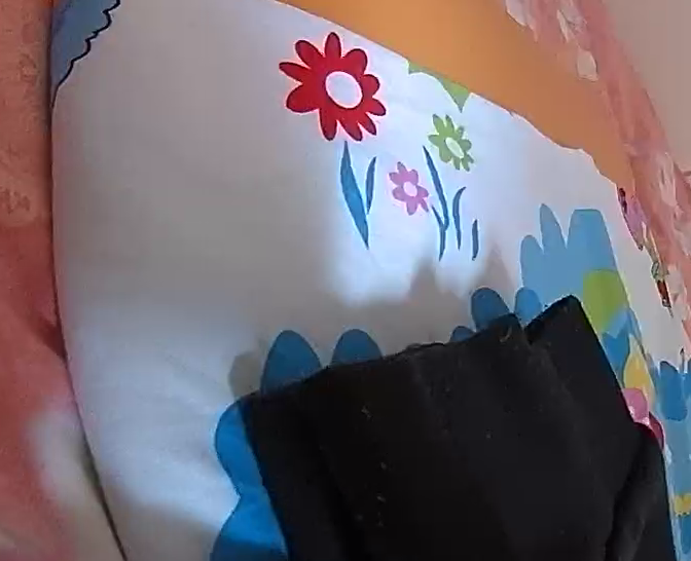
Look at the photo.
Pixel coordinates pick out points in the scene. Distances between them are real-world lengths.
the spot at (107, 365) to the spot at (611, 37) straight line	0.917 meters
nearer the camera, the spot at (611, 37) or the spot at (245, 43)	The spot at (245, 43)
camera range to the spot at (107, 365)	0.109 meters
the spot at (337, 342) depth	0.151 meters
